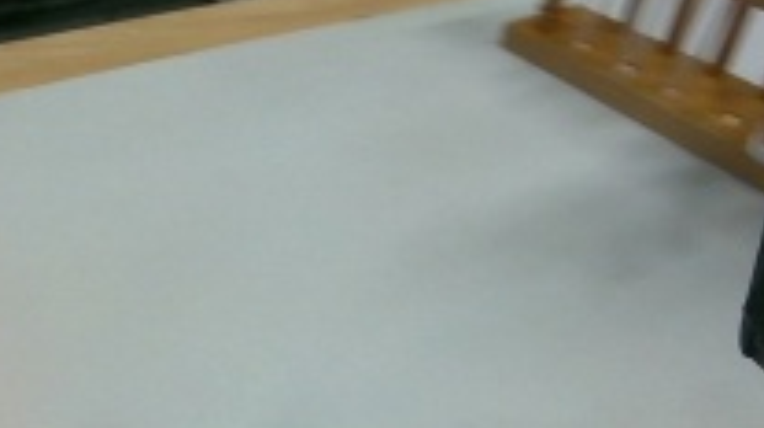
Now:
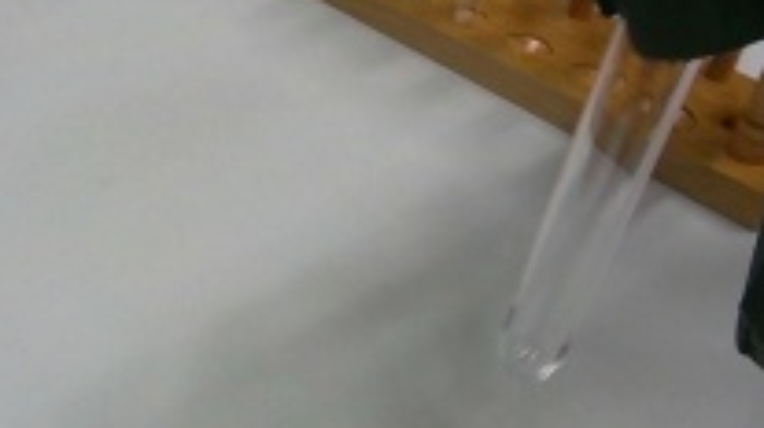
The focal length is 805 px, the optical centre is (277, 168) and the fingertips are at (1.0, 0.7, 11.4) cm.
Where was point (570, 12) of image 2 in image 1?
[763, 98]
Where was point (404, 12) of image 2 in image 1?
[621, 85]
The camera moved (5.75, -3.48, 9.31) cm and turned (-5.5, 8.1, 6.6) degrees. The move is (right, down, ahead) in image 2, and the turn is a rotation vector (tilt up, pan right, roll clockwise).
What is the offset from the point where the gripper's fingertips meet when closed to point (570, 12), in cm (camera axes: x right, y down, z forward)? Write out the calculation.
Match in image 1: (763, 98)
Lens distortion: too large to triangulate
Depth by eye ≈ 33.8 cm
Right of the camera = (x - centre x) * depth / focal length = (570 - 277) * 33.8 / 805 = 12.3 cm
Down from the camera = (y - centre y) * depth / focal length = (12 - 168) * 33.8 / 805 = -6.6 cm
Offset = (right, down, depth) - fingertips = (12.3, -6.6, 33.8) - (1.0, 0.7, 11.4) = (11.3, -7.3, 22.4) cm
If I closed now, would that point be between the fingertips? no
